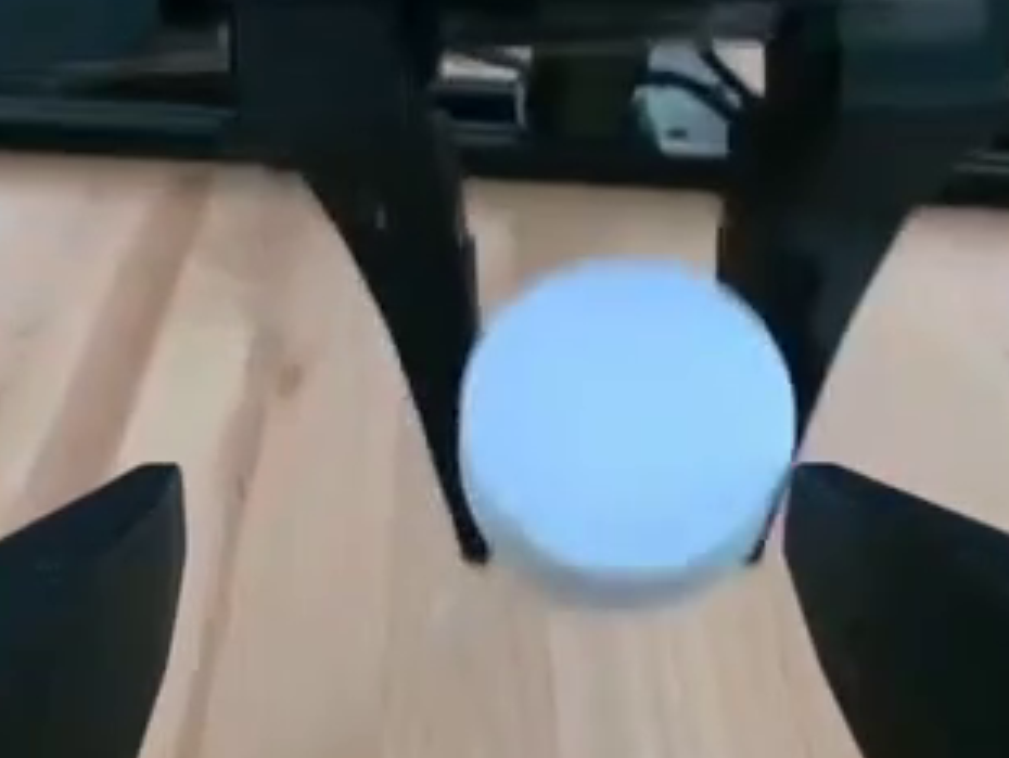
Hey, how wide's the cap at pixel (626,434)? About 3.5 cm
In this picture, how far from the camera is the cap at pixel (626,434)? About 11.1 cm
